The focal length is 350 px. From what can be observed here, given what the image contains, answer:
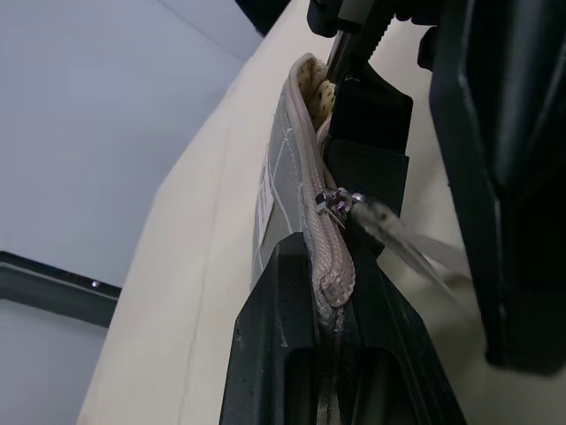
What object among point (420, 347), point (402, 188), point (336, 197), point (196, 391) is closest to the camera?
point (420, 347)

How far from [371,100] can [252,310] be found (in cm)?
8.6

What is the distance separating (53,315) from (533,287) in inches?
38.52

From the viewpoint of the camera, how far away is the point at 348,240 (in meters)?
0.077

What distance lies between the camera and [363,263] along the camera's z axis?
0.070m

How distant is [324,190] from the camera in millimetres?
89

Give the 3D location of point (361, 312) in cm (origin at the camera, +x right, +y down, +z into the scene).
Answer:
(1.4, 1.7, 6.1)

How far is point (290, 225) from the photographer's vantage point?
0.117 meters

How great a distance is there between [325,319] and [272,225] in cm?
7.8

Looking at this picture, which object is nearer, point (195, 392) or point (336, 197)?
point (336, 197)

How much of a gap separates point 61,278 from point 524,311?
3.171 feet

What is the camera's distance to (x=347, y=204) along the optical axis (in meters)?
0.081

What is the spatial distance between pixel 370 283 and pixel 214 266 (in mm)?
321

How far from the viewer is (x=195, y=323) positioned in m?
0.345

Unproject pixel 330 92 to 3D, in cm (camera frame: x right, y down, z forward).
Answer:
(2.0, -5.4, 15.2)

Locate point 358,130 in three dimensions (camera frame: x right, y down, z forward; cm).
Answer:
(2.6, -3.0, 12.2)

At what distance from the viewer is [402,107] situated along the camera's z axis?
0.121m

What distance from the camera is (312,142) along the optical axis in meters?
0.119

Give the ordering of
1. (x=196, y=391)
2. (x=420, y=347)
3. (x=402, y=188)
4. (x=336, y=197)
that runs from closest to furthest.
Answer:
(x=420, y=347), (x=336, y=197), (x=402, y=188), (x=196, y=391)

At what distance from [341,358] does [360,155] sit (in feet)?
0.241

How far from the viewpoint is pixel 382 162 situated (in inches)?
4.64

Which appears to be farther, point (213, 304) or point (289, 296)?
point (213, 304)

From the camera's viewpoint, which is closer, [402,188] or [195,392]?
[402,188]
